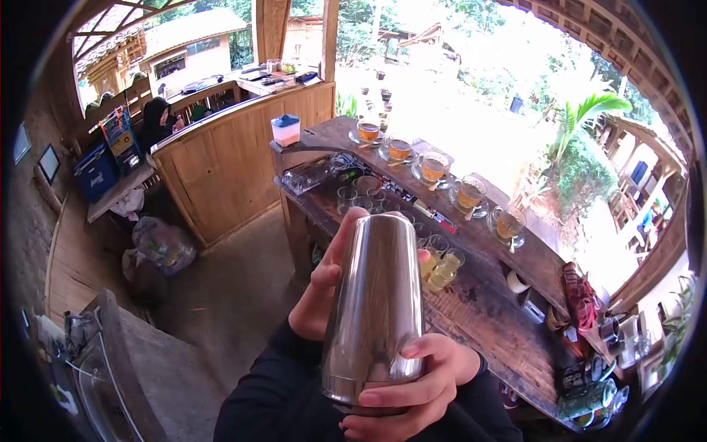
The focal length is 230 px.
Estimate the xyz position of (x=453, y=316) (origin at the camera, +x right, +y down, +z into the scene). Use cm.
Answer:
(26.4, 26.8, 54.2)

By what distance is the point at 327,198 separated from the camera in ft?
2.498

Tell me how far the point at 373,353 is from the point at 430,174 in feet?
1.952

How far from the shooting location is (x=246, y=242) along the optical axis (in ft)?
4.863

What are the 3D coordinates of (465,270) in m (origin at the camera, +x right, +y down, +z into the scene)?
(0.342, 0.163, 0.651)

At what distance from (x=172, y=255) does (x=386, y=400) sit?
1.674 meters

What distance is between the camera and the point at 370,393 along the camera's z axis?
105 millimetres

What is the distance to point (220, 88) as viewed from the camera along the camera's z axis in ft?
5.516

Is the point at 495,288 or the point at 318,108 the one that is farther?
the point at 318,108

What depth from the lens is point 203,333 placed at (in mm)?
1088

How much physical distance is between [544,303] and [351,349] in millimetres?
786

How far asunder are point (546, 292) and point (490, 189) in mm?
807

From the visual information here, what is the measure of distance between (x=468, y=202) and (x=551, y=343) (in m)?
0.605

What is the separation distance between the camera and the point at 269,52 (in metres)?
1.887

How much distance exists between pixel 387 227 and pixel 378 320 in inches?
3.02

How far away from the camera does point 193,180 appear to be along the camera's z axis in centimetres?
107.0

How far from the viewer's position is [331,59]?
1345 mm

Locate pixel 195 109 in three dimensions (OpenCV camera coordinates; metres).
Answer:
(-1.686, -1.139, 1.730)

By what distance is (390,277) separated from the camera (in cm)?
17.1
